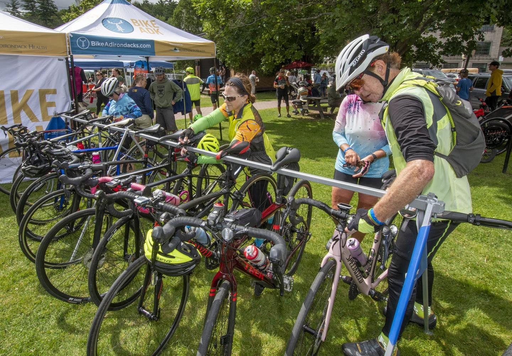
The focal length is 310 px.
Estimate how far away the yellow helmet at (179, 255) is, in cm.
178.3
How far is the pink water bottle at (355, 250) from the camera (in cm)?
241.0
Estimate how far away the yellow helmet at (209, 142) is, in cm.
306.6
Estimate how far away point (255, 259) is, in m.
2.04
